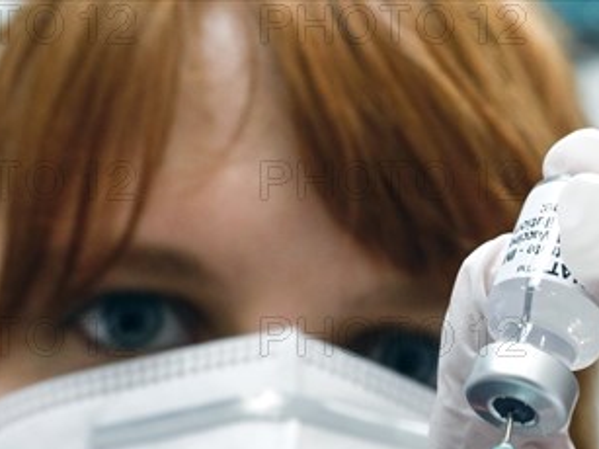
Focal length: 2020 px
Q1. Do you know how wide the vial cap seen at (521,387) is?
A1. 0.013 meters

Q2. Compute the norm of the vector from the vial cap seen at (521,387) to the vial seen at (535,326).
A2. 0.011 meters

